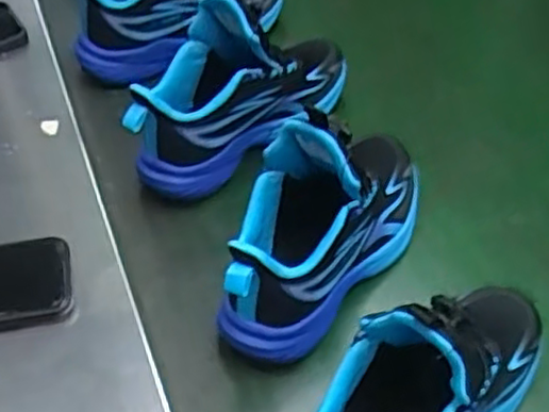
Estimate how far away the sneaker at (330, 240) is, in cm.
56.2
